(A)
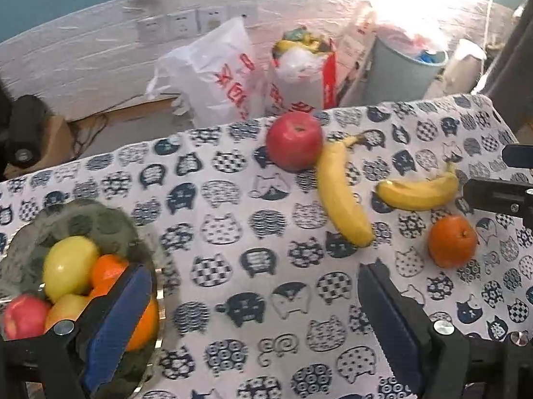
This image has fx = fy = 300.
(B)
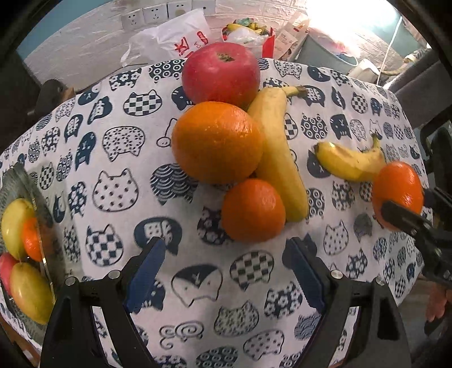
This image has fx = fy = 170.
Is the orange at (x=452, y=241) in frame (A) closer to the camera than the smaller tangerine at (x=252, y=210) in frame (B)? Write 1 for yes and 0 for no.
0

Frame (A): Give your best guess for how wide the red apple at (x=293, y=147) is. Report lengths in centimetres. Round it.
7 centimeters.

